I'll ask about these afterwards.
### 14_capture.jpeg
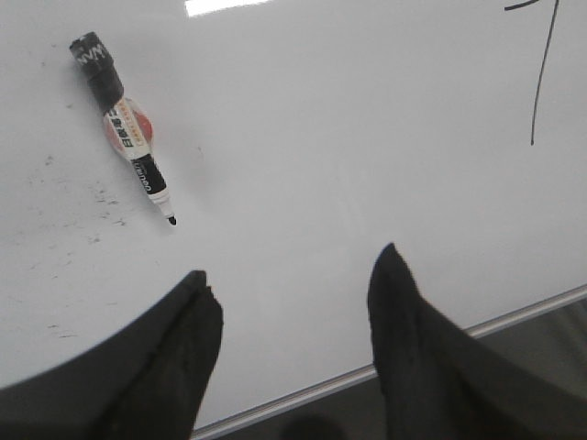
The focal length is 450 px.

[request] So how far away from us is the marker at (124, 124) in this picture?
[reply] The marker at (124, 124) sits about 29.4 cm away.
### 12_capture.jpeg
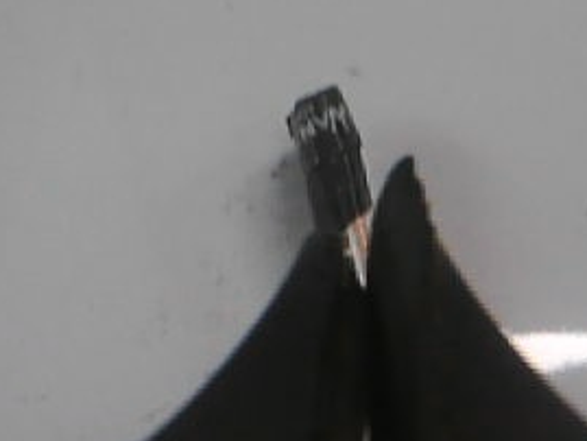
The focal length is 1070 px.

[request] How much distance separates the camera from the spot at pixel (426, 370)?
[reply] Estimated at 9.2 cm.
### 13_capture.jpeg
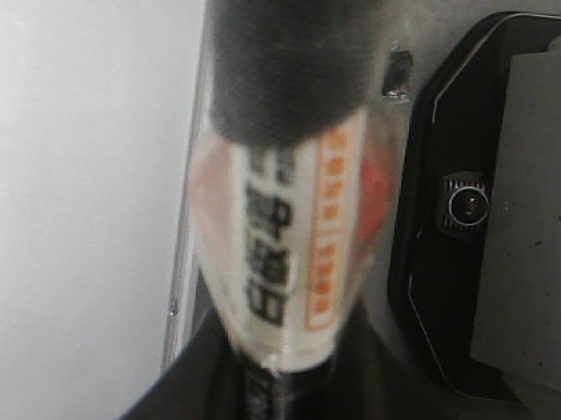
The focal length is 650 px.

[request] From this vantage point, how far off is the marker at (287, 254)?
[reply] About 8.8 cm.
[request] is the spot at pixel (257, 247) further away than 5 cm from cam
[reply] Yes.
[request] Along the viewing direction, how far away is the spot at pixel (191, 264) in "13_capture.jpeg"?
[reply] I'd estimate 33.7 cm.
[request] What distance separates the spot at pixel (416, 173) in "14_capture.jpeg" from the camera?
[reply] About 39.5 cm.
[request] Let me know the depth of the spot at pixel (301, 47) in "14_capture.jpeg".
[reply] Estimated at 32.9 cm.
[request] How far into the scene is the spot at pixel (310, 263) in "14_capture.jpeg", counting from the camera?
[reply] About 39.8 cm.
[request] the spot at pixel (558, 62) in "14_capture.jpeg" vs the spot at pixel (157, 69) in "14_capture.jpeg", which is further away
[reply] It's the spot at pixel (558, 62) in "14_capture.jpeg".
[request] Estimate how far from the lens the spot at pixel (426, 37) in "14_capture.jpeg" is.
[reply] Roughly 35.2 cm.
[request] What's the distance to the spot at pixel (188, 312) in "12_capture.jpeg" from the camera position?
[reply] That's 35.5 cm.
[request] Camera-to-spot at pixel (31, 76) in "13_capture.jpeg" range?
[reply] The spot at pixel (31, 76) in "13_capture.jpeg" sits about 25.7 cm away.
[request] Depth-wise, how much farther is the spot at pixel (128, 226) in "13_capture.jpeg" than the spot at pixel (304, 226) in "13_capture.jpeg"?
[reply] The spot at pixel (128, 226) in "13_capture.jpeg" is 21.9 cm farther back.
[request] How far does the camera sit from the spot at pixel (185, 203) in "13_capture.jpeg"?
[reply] Somewhere near 33.1 cm.
